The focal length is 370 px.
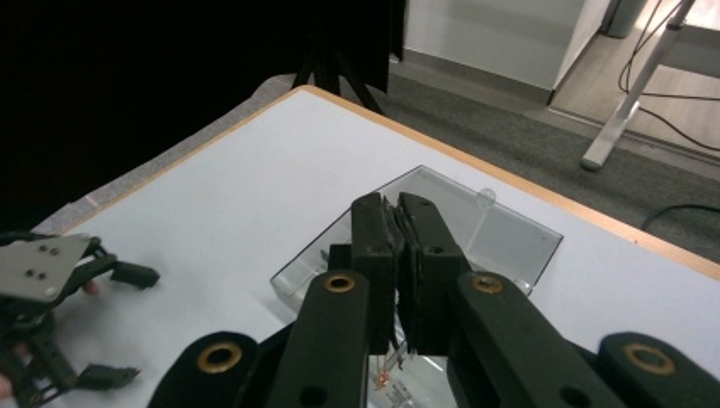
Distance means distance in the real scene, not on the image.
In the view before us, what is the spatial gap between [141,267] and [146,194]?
13.8 cm

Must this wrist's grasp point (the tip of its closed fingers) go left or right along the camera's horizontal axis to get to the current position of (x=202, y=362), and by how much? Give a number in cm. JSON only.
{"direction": "left", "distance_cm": 3.2}

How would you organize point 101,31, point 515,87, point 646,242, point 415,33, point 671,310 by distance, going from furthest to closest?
point 415,33 → point 515,87 → point 101,31 → point 646,242 → point 671,310

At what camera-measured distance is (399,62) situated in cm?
199.1

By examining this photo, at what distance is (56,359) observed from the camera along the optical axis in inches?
11.04

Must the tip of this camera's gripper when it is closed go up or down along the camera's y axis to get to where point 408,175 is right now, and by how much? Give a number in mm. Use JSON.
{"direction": "up", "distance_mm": 41}

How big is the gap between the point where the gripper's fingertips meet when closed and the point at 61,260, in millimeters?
281

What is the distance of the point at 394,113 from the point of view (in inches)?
66.51

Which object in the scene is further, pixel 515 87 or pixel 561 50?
pixel 515 87

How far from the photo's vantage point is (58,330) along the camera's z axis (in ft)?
1.162

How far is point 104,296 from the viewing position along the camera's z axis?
14.85 inches

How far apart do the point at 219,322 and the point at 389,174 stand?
0.262 meters

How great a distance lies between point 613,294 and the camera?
35.1 centimetres

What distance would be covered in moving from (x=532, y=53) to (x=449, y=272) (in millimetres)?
1778

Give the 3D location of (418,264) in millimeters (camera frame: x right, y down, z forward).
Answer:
(13, 13, 80)

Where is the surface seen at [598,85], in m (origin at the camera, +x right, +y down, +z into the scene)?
(1.150, -0.566, 1.761)

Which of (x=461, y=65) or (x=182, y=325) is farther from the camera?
(x=461, y=65)

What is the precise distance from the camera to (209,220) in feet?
1.438

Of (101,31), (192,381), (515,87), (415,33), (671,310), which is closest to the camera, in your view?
(192,381)

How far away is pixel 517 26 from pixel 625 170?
0.723 m

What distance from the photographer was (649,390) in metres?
0.049

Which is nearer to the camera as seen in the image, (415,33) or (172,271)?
(172,271)

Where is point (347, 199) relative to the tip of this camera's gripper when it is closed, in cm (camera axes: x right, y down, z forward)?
(-2.4, -1.1, 33.8)

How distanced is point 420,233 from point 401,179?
0.369 meters

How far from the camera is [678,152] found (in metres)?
1.453

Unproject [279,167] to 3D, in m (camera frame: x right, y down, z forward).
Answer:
(-0.107, -0.048, 0.494)

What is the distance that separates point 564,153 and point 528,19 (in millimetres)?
563
